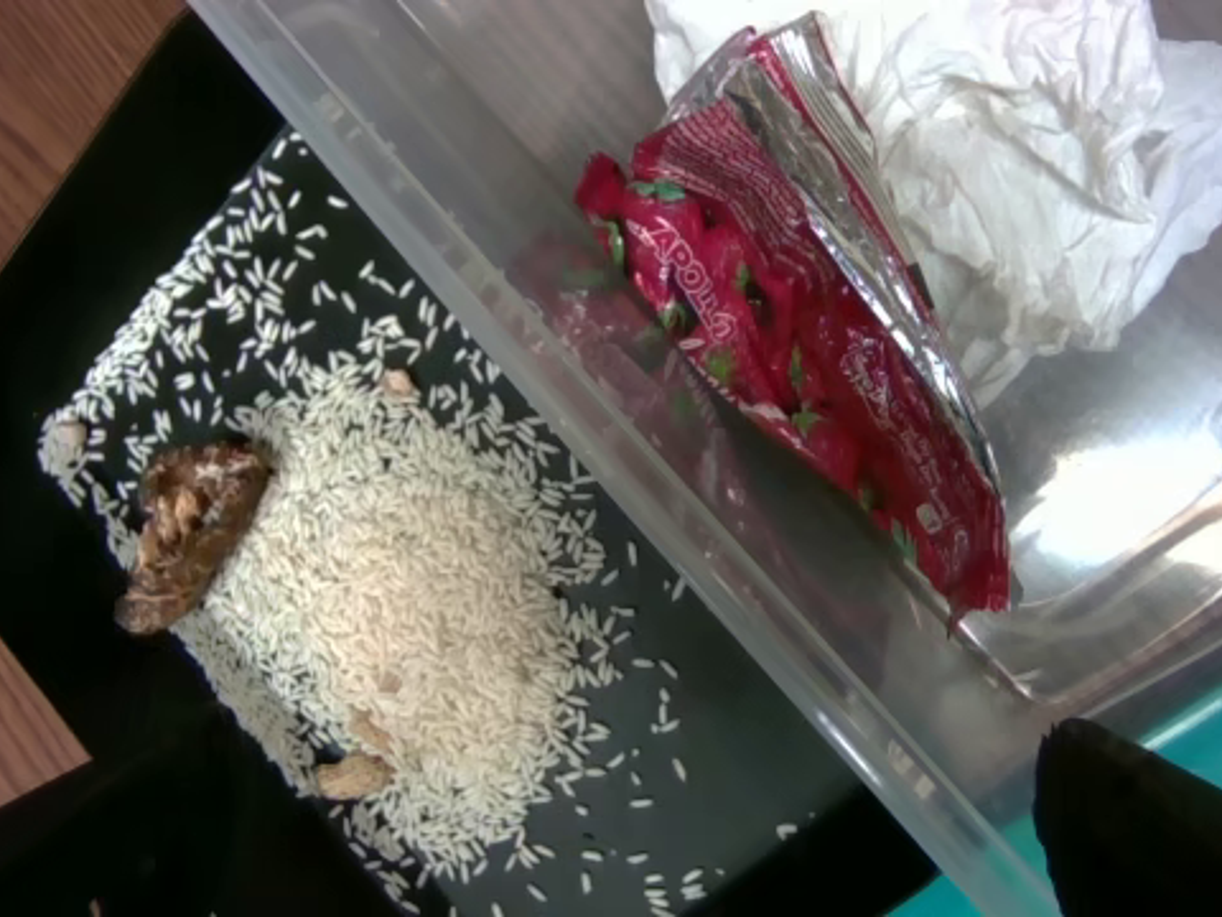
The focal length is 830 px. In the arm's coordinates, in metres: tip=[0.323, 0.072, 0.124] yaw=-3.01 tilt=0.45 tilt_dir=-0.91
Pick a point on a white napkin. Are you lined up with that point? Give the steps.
White napkin: pixel (1070, 131)
Spot straight below the gripper: (754, 555)
Offset right in the image ≈ 0.065 m
Offset up in the image ≈ 0.095 m
Image right, in the arm's axes = (cos(yaw), sin(yaw)) = (cos(-3.01), sin(-3.01)) = (-0.991, -0.131)
Image up, in the arm's axes = (-sin(yaw), cos(yaw)) = (0.131, -0.991)
Move = offset right · image right + offset up · image up = 0.065 · (-0.991, -0.131) + 0.095 · (0.131, -0.991) = (-0.052, -0.103) m
New position = tip + move = (0.323, 0.072) + (-0.052, -0.103) = (0.271, -0.031) m
Length of the move = √((-0.052)² + (-0.103)²) = 0.115 m
Lined up (within 0.02 m)? 0.115 ≥ 0.02, so no
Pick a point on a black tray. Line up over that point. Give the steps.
Black tray: pixel (189, 131)
Spot straight below the gripper: (754, 555)
Offset right in the image ≈ -0.156 m
Offset up in the image ≈ 0.114 m
Image right, in the arm's axes = (cos(yaw), sin(yaw)) = (cos(-3.01), sin(-3.01)) = (-0.991, -0.131)
Image up, in the arm's axes = (-sin(yaw), cos(yaw)) = (0.131, -0.991)
Move = offset right · image right + offset up · image up = -0.156 · (-0.991, -0.131) + 0.114 · (0.131, -0.991) = (0.170, -0.093) m
New position = tip + move = (0.323, 0.072) + (0.170, -0.093) = (0.493, -0.021) m
Length of the move = √(0.170² + (-0.093)²) = 0.194 m
Lined up before moving (within 0.02 m)? 0.194 ≥ 0.02, so no
